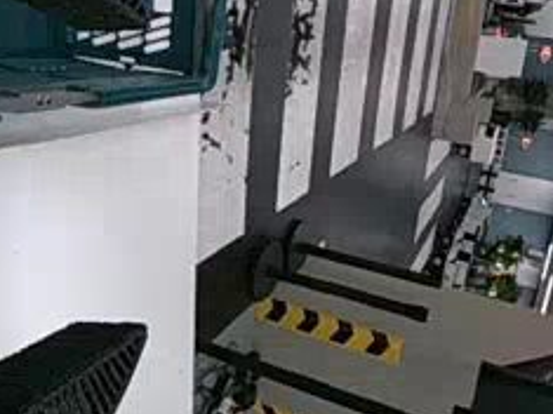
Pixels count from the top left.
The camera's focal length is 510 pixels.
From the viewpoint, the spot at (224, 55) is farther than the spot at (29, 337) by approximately 1.51m.
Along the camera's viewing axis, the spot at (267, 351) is 2.89m out.
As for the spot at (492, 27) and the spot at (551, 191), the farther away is the spot at (551, 191).
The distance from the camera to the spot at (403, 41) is 4.22m.
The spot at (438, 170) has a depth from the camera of 7.70m.
